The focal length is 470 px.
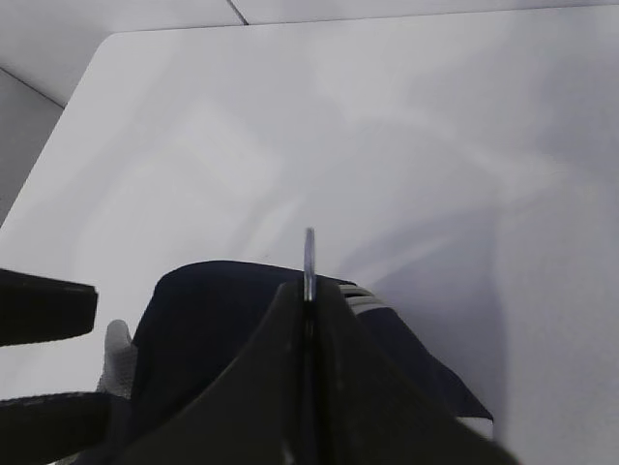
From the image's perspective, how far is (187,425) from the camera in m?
0.064

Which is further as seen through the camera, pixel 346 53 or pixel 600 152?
pixel 346 53

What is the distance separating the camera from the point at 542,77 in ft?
1.190

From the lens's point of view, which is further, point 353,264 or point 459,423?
point 353,264

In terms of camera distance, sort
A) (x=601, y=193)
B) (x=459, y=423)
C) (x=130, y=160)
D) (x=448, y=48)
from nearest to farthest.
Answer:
1. (x=459, y=423)
2. (x=601, y=193)
3. (x=448, y=48)
4. (x=130, y=160)

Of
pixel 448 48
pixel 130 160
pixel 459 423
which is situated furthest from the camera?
pixel 130 160

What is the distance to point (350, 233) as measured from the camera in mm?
387

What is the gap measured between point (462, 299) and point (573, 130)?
5.63 inches

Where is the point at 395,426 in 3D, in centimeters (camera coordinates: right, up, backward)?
(1.1, -2.8, -6.3)

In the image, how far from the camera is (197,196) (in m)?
0.477

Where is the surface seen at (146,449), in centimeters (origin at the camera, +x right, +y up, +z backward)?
(-2.0, -2.9, -5.9)

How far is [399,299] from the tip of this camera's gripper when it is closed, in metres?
0.240

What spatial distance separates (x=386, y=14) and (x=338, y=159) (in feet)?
0.492

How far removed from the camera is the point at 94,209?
54.1 centimetres

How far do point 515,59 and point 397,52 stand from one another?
0.337 feet

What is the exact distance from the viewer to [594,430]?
0.270 m

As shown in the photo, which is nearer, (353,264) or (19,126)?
(353,264)

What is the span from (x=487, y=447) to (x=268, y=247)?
364 mm

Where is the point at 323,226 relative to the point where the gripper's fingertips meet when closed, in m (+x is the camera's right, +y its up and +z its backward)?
(0.011, 0.016, -0.280)

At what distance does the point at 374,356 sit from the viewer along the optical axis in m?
0.084

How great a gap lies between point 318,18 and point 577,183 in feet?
0.982

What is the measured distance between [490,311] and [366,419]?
0.917 feet

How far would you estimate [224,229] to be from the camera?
0.446 meters

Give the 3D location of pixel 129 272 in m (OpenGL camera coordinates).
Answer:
(-0.183, -0.058, -0.477)

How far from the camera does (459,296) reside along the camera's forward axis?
13.03 inches

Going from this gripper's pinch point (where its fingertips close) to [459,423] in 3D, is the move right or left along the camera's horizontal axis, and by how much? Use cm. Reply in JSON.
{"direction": "right", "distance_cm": 2.1}

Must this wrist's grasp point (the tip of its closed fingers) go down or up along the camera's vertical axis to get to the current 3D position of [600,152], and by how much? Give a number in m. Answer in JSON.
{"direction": "up", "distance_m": 0.067}
